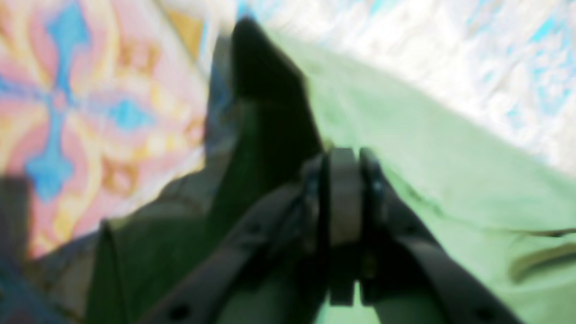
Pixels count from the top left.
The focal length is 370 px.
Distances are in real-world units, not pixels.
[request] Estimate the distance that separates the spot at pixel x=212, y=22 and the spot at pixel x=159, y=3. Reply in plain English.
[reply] Approximately 20 millimeters.
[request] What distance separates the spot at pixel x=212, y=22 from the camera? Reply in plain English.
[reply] That's 165 millimeters.
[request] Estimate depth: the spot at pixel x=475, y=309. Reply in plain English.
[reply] It's roughly 59 millimeters from the lens.
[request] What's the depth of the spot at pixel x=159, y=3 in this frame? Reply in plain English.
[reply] Somewhere near 155 millimeters.
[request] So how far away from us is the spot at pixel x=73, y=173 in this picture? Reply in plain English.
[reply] The depth is 141 millimeters.
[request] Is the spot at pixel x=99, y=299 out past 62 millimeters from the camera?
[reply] yes
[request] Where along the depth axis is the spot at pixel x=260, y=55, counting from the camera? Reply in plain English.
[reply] That's 165 millimeters.
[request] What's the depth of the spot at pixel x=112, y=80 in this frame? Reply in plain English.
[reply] Estimated at 147 millimeters.
